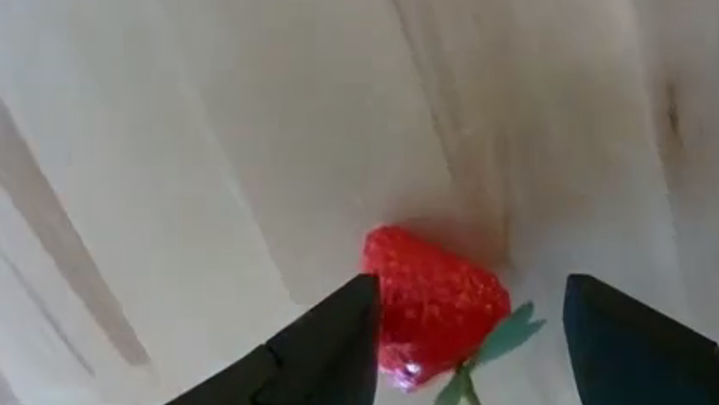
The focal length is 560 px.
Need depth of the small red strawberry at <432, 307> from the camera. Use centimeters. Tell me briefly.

About 10.7 centimetres from the camera.

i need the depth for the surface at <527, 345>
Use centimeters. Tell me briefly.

12.5 centimetres, roughly.

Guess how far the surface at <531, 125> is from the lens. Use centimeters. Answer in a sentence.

The surface at <531, 125> sits about 10.7 centimetres away.

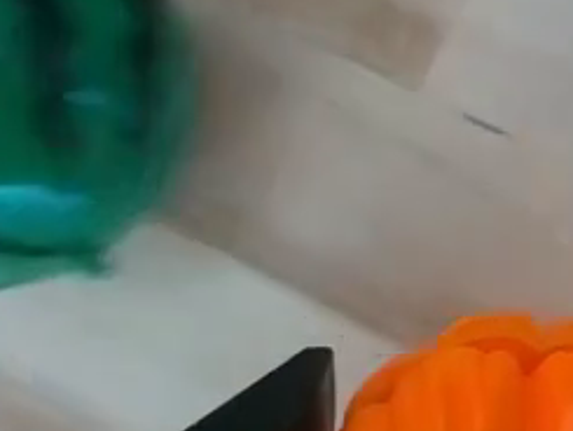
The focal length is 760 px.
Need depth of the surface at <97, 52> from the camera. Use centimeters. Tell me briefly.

About 10.8 centimetres from the camera.

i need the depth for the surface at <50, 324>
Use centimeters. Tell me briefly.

15.1 centimetres, roughly.

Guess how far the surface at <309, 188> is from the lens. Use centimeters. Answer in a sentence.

The surface at <309, 188> sits about 14.0 centimetres away.

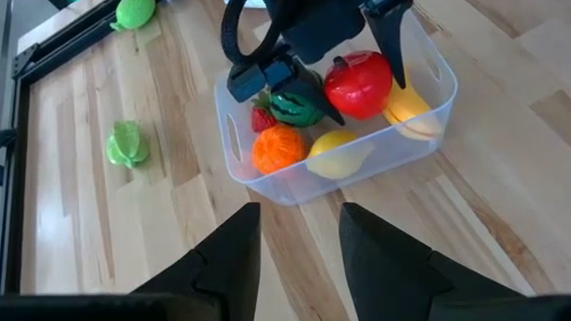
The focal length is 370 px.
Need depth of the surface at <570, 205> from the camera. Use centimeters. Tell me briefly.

About 28.7 centimetres from the camera.

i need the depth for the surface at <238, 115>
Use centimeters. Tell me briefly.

36.9 centimetres, roughly.

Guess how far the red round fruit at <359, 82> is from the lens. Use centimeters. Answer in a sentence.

The red round fruit at <359, 82> sits about 31.0 centimetres away.

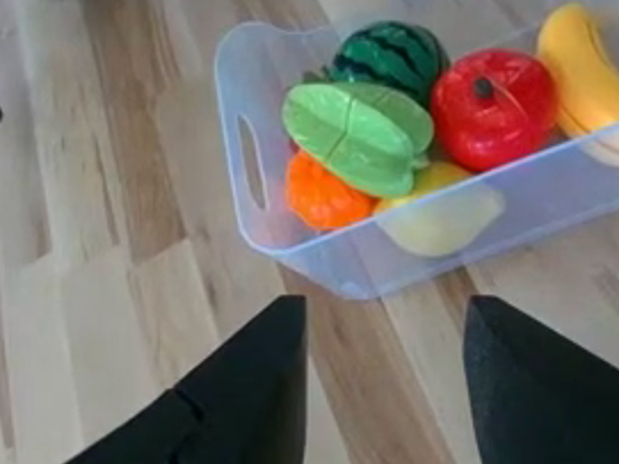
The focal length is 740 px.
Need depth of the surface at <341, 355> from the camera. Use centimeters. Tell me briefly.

About 36.0 centimetres from the camera.

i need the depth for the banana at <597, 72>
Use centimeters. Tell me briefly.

32.2 centimetres, roughly.

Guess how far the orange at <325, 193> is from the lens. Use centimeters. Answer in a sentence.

The orange at <325, 193> sits about 34.3 centimetres away.

